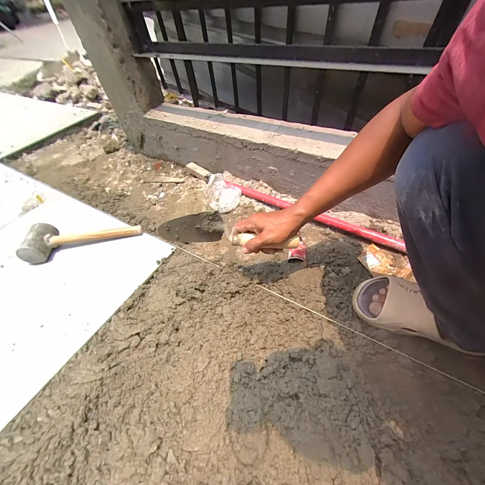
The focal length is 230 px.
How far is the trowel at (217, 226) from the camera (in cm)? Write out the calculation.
Opposite edges: (159, 227), (298, 236)
Actual span ≈ 28.2 cm
Apparent span = √((298 - 159)² + (236 - 227)²) = 139 px
Distance = focal length × actual span / apparent span = 230 × 28.2 / 139 = 46.7 cm
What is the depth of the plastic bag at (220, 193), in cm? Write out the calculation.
Opposite edges: (220, 173), (220, 213)
Actual span ≈ 13.3 cm
Apparent span = 213 - 173 = 40 px
Distance = focal length × actual span / apparent span = 230 × 13.3 / 40 = 76.5 cm
